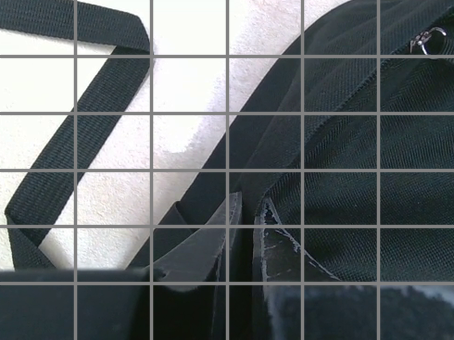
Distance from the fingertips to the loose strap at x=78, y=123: 125mm.
